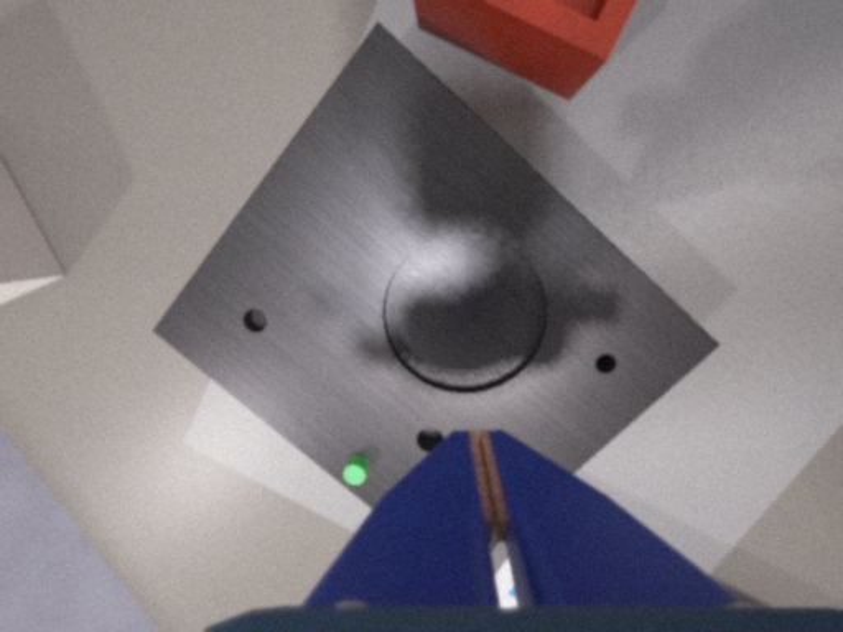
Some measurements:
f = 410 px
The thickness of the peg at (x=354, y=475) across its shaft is 0.007 m.
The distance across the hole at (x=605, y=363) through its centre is 0.007 m.
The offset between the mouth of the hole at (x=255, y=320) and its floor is 0.006 m.
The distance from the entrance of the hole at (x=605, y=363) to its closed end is 0.012 m.
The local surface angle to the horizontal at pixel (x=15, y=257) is 90 deg.
